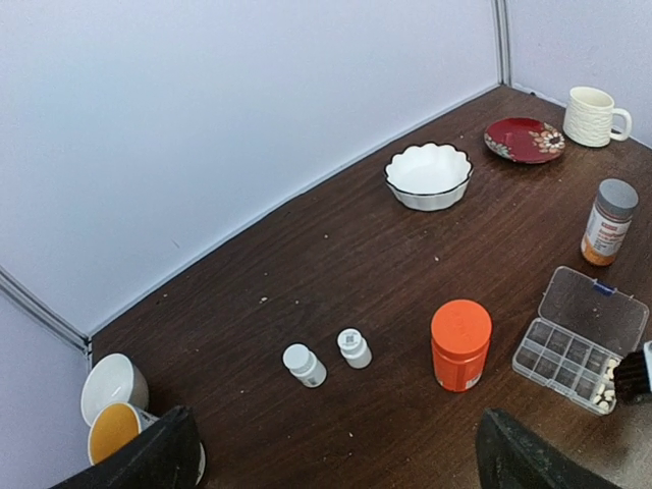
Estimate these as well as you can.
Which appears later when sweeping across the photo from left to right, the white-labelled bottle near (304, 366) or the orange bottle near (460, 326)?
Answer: the orange bottle
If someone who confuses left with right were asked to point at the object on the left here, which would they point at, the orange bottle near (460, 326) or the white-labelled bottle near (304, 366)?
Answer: the orange bottle
